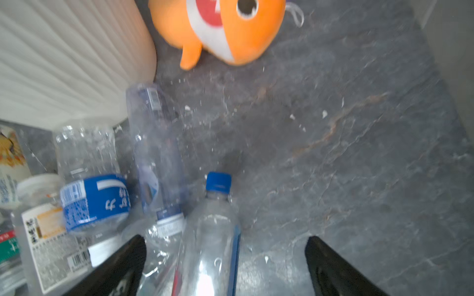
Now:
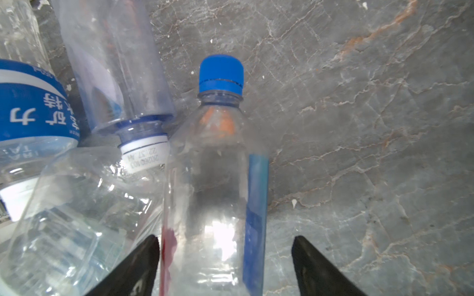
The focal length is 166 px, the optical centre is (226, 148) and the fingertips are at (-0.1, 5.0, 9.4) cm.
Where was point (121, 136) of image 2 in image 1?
[158, 214]
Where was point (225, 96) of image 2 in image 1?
[220, 194]
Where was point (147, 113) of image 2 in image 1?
[174, 203]
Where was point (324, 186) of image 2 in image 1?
[287, 246]
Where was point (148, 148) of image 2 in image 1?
[173, 223]
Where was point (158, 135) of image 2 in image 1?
[178, 213]
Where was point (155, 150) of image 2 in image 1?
[176, 224]
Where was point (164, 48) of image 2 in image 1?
[184, 154]
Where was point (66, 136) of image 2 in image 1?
[126, 211]
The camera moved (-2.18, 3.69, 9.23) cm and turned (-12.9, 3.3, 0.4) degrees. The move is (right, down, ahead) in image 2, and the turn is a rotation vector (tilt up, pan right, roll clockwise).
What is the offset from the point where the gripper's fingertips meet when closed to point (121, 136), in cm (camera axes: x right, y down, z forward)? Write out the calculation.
In image 1: (158, 214)
Lens distortion: small, but non-square pixels can throw off triangulation
Estimated depth: about 11.0 cm
Right of the camera = (x - centre x) * depth / focal length = (121 - 226) * 11.0 / 166 = -7.0 cm
Down from the camera = (y - centre y) * depth / focal length = (136 - 148) * 11.0 / 166 = -0.8 cm
From the fingertips = (right, down, depth) - fingertips = (-7.0, -0.8, 11.0) - (-0.1, 5.0, 9.4) = (-6.9, -5.8, 1.6) cm
Would closing now pinch that exact spot? no
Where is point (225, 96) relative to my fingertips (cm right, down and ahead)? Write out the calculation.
In image 1: (220, 194)
Lens distortion: small, but non-square pixels can throw off triangulation
Estimated depth: about 10.7 cm
Right of the camera: about -0.1 cm
Down from the camera: about -3.1 cm
From the fingertips = (right, down, depth) - fingertips = (-0.1, -3.1, 10.7) - (-0.1, 5.0, 9.4) = (0.0, -8.1, 1.3) cm
Would closing now pinch that exact spot? no
